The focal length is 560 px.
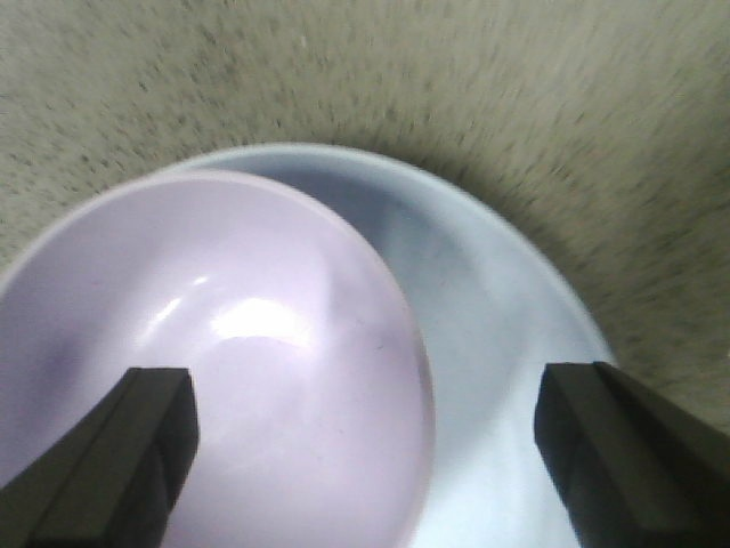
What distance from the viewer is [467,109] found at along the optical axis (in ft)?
0.714

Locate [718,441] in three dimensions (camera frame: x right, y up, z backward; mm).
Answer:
(50, -26, -80)

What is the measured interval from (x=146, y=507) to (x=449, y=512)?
125 millimetres

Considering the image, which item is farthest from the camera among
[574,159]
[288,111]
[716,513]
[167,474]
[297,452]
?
[288,111]

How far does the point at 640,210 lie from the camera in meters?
0.200

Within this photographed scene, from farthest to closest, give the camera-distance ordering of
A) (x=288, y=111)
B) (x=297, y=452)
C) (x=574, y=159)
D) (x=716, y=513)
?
(x=288, y=111), (x=574, y=159), (x=297, y=452), (x=716, y=513)

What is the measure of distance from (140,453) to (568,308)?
0.125 meters

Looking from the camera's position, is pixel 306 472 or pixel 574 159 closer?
pixel 306 472

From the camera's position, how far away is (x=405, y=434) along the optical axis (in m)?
0.157

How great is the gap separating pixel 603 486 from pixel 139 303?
0.150 m

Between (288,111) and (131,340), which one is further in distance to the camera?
(288,111)

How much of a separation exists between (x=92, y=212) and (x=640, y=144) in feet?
0.605

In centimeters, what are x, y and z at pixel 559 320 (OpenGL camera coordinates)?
(5.8, -1.9, -16.9)

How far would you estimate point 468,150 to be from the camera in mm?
213

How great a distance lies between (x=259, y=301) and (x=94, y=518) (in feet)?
0.409

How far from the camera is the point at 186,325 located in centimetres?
19.3

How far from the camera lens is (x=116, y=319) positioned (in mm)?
183

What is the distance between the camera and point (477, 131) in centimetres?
21.5

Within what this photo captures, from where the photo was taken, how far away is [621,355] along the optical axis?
0.190 m

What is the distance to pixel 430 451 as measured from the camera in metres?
0.136

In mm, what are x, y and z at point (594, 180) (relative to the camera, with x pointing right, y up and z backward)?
(83, 27, -204)

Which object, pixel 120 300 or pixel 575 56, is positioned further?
pixel 575 56

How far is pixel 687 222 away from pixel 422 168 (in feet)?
0.307
